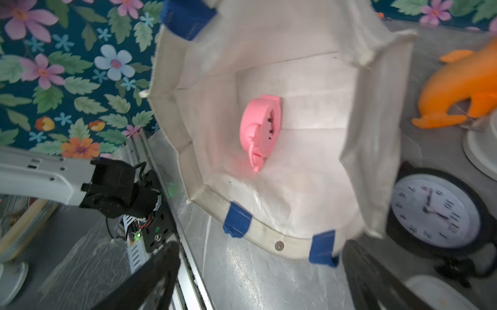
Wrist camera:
Input: TCP to the canvas bag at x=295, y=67, side/vertical/depth components?
[A] left: 6.2 centimeters, then up: 7.5 centimeters, then forward: 24.5 centimeters [B] right: 6.2 centimeters, then up: 7.5 centimeters, then forward: 24.5 centimeters [C] right: 6.2 centimeters, then down: 7.5 centimeters, then forward: 24.5 centimeters [D] left: 6.2 centimeters, then down: 7.5 centimeters, then forward: 24.5 centimeters
Output: B
Input: Does the hand's line of travel pass the pink alarm clock at a distance of 2.6 centimeters or less?
[A] No [B] Yes
Output: B
Input: What forward advance puts the fingertips level with the pink alarm clock?
[A] 20.4 centimeters [B] 10.2 centimeters
Output: A
